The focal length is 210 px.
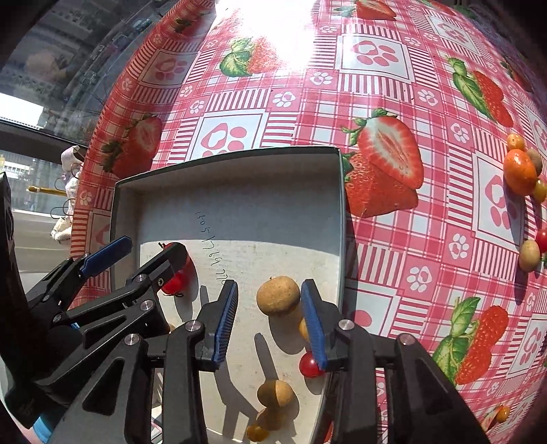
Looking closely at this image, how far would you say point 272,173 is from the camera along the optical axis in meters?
0.139

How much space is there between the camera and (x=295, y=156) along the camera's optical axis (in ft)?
0.381

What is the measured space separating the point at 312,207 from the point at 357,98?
102 millimetres

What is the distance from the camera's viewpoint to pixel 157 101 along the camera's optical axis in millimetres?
201

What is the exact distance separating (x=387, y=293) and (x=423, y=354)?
0.241 feet

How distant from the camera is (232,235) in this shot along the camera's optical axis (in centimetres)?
15.5

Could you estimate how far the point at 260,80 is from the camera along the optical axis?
6.43 inches

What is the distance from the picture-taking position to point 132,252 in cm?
19.6

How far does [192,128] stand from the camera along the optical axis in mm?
185

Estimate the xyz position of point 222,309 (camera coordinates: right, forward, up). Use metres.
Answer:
(-0.020, 0.087, -0.034)

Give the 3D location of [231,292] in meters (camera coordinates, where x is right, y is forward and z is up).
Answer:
(-0.018, 0.100, -0.030)

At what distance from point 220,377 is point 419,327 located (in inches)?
6.69

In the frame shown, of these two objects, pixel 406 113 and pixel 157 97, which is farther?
pixel 157 97

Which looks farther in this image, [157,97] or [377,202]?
[157,97]

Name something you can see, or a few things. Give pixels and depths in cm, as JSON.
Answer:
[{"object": "shallow grey box", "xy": [239, 157], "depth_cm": 12.5}, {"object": "brown longan", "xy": [278, 295], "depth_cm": 12.1}]

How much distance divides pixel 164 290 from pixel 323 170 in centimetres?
15.4

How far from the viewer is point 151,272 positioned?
118 millimetres

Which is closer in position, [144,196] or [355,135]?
[355,135]
